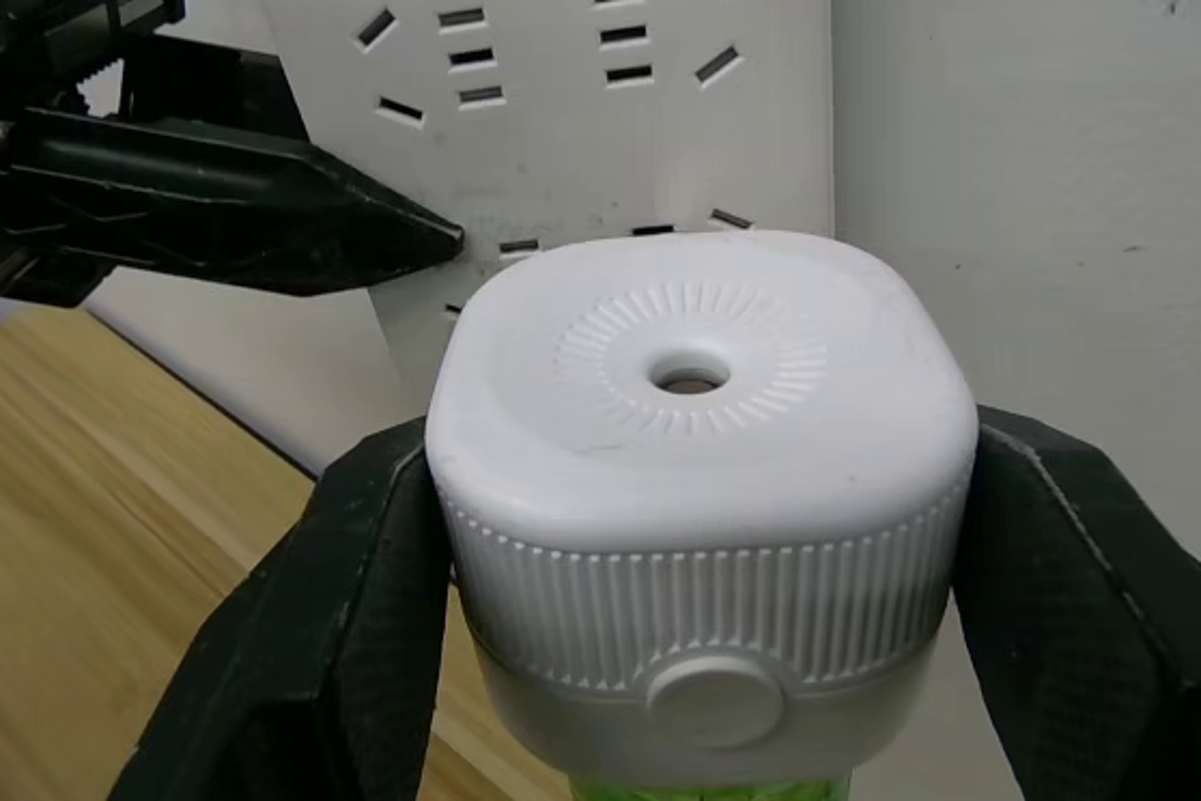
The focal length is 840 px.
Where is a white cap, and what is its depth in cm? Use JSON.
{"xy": [702, 578], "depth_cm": 7.1}
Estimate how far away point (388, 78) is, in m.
0.139
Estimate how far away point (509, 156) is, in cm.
14.7
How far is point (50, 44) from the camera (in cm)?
14.2
